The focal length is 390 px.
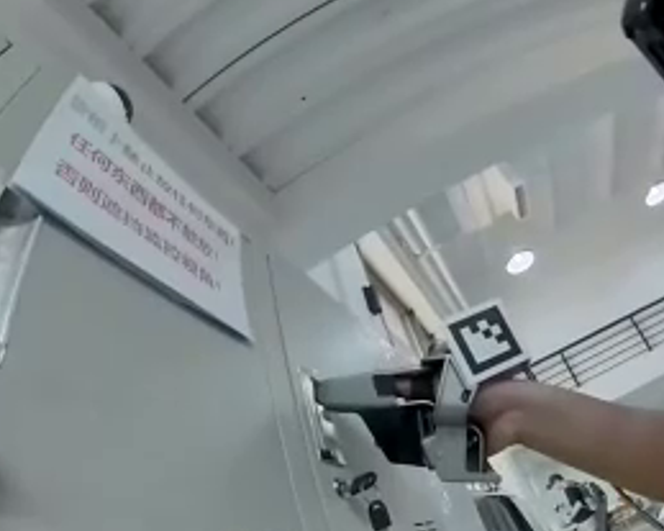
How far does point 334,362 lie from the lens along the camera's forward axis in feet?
1.580

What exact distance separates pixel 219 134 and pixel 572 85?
1.263 m

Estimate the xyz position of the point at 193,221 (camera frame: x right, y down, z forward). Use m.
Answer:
(-0.125, -0.042, 0.379)

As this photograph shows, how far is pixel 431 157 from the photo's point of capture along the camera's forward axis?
1.442 meters

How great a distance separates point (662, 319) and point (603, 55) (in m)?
6.324

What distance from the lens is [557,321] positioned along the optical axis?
5920 millimetres

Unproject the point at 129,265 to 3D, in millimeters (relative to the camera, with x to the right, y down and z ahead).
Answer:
(-134, -5, 268)

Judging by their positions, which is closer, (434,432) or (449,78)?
(434,432)

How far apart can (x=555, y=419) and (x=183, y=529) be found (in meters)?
0.279

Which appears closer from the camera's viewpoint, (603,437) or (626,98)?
(603,437)

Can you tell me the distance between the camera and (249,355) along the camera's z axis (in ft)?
1.111

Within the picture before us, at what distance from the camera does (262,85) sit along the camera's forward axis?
1427 mm

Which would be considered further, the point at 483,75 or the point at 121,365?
the point at 483,75

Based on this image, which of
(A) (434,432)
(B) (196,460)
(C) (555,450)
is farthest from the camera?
(A) (434,432)

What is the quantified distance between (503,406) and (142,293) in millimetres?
284

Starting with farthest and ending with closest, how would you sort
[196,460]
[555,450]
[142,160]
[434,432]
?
[142,160]
[434,432]
[555,450]
[196,460]

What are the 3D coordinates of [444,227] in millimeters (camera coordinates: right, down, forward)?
(1458, -555, 5186)

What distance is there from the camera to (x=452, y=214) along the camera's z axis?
507.5 cm

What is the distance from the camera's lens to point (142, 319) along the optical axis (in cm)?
25.6

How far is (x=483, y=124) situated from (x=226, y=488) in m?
1.432

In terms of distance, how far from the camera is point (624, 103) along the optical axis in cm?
126.4

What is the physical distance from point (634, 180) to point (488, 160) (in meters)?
5.276

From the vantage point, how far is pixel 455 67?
145.5 cm
